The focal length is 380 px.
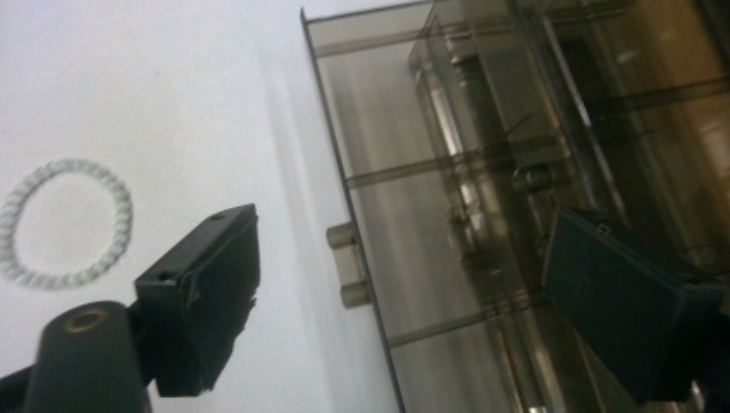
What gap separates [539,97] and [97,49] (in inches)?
9.30

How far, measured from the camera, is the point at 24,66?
206 millimetres

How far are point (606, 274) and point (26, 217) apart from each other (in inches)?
9.78

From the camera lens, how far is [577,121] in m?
0.123

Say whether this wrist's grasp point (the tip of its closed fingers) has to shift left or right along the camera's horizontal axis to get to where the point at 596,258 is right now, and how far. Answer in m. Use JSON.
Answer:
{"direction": "right", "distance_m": 0.039}

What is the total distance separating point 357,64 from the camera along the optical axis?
23.4cm

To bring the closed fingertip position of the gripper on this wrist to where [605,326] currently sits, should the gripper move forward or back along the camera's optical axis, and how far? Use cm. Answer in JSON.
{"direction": "back", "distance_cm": 3.7}

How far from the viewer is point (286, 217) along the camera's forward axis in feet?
0.678

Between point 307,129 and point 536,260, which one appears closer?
point 536,260

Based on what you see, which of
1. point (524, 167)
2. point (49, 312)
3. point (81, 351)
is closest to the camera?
point (81, 351)

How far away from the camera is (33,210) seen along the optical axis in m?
0.190

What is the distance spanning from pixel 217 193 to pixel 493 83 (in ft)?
0.490

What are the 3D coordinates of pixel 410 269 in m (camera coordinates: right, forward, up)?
(0.026, 0.210, -0.035)

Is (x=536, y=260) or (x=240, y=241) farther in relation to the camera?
(x=536, y=260)

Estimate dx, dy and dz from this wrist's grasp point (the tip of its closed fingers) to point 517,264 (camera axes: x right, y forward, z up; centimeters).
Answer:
(5.9, 5.2, -1.9)

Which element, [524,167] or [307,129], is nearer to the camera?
[524,167]

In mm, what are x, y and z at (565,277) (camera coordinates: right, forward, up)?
(47, 87, -17)

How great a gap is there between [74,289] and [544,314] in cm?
22.1

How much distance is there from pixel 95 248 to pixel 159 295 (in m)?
0.165

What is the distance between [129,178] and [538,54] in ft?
0.664

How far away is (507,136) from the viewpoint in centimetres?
15.3

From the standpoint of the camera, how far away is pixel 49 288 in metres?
0.183

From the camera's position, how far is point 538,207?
0.436ft

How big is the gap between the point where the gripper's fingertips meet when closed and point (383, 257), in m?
0.099

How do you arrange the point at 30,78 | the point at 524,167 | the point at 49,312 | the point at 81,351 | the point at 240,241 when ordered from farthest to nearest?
the point at 30,78 > the point at 49,312 > the point at 524,167 > the point at 240,241 > the point at 81,351

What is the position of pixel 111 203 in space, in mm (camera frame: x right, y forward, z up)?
(-133, 196, 1)

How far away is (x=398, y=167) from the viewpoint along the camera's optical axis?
0.222m
